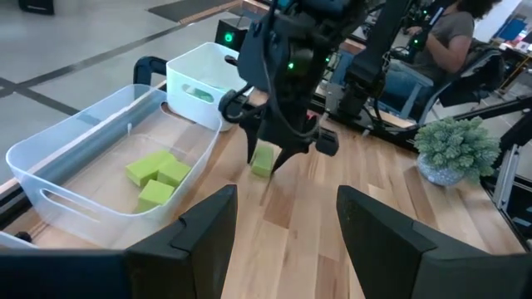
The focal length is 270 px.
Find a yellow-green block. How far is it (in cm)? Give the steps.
Location: (174, 169)
Edge pixels: (159, 167), (185, 177)
Span in pixels = sqrt((185 - 159)^2 + (177 - 167)^2) = 28 px
True span: about 3.4 cm
Distance = focal length * true span / span in pixels = 270 * 3.4 / 28 = 32.8 cm
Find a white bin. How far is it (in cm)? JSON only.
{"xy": [200, 73], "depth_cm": 56.7}
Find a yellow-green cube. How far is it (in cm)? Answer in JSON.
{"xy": [155, 193], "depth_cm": 29.8}
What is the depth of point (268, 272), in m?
0.305
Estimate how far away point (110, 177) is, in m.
0.332
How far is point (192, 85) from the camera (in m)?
0.431
